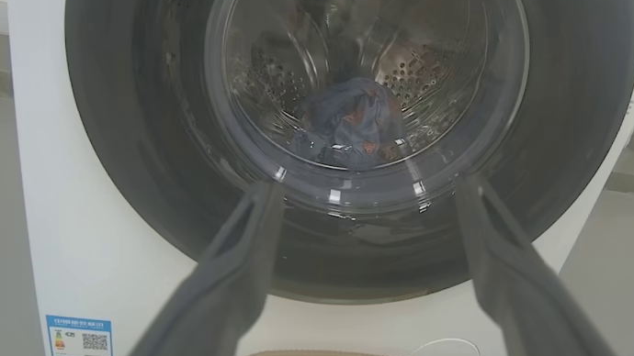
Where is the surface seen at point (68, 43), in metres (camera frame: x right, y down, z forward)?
(-0.178, -0.097, 0.336)

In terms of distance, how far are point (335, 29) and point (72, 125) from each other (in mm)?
242

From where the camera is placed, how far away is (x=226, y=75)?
1.323ft

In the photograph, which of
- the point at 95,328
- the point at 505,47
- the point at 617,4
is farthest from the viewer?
the point at 95,328

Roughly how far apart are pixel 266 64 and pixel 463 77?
0.641 feet

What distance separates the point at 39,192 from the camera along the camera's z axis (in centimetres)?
44.1

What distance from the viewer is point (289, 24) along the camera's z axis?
1.326 ft

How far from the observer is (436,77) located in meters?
0.444

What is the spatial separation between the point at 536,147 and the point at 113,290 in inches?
17.56

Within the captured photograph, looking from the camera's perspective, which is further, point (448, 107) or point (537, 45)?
point (448, 107)

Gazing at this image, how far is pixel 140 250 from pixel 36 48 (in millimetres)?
209

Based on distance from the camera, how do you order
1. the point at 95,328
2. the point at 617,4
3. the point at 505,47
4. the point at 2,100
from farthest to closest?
the point at 2,100
the point at 95,328
the point at 505,47
the point at 617,4

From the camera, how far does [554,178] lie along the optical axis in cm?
40.3

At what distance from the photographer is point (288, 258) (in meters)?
0.444

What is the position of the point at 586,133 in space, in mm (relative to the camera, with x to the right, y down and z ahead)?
(246, -38, 378)

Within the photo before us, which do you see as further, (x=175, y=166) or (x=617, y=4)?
(x=175, y=166)

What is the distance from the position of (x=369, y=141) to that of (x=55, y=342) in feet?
1.327

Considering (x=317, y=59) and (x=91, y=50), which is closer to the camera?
(x=91, y=50)

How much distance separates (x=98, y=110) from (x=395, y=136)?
287mm

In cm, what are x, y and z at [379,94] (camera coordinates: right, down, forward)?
(6.7, -8.8, 46.4)

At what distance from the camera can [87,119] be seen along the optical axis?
1.203 ft

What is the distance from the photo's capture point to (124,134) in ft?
1.233

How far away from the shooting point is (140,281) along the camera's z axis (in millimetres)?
502
